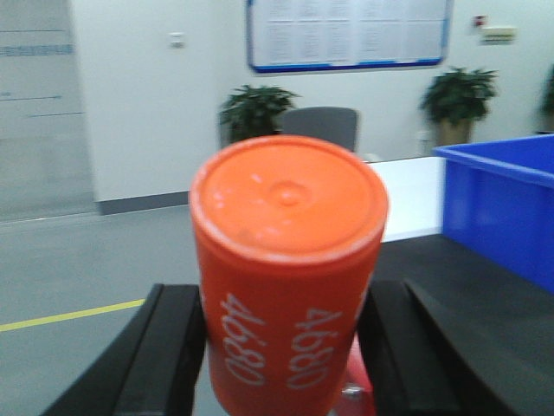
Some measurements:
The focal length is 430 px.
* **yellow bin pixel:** Not found
* **depth to the surface at <432, 249>:** 82 centimetres
* **distance from the surface at <155, 314> to the blue bin @ <511, 199>:** 70 centimetres
* **distance from camera to the surface at <261, 365>:** 10 centimetres
